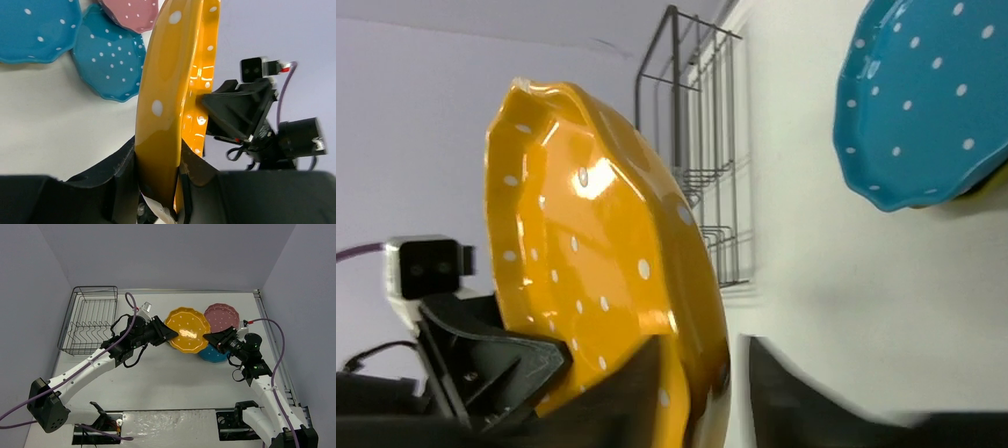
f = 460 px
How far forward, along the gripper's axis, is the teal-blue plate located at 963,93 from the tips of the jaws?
Around 19.0 cm forward.

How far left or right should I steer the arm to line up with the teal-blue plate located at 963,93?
16.0 cm right to line up with the teal-blue plate located at 963,93.

